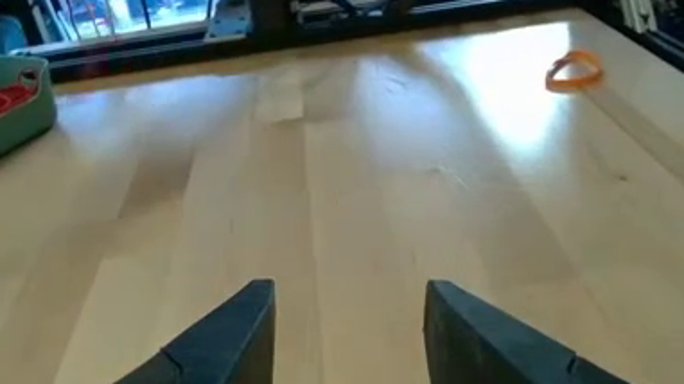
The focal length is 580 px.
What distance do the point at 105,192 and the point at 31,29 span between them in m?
1.861

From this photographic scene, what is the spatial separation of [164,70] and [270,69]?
0.127 meters

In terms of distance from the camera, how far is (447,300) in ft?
0.316

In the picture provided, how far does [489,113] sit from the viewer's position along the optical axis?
47.4cm

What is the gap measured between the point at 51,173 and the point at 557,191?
1.280 feet

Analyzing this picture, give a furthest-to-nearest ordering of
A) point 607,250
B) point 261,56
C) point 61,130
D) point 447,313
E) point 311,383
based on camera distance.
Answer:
1. point 261,56
2. point 61,130
3. point 607,250
4. point 311,383
5. point 447,313

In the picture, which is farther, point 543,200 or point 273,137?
point 273,137

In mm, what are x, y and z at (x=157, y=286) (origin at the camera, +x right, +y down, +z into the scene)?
(-110, 56, 337)

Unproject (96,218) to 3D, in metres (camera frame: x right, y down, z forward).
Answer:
(-0.177, 0.019, 0.406)

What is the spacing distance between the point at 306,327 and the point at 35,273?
0.189m

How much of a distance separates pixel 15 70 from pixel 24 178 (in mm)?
167

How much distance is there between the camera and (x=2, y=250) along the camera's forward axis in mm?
383

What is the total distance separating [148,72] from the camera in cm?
64.2

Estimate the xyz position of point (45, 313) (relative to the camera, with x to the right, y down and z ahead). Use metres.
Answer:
(-0.173, 0.071, 0.326)

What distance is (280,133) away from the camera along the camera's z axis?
0.485m

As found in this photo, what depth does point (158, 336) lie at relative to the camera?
0.302m

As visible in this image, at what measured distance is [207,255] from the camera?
0.358 meters

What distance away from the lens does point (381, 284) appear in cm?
32.1

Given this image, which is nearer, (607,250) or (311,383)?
(311,383)

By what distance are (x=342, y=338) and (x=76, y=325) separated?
151mm

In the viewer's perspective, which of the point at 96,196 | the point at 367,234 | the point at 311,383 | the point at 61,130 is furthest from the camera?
the point at 61,130

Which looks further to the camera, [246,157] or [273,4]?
[273,4]

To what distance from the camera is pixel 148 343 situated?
0.298m
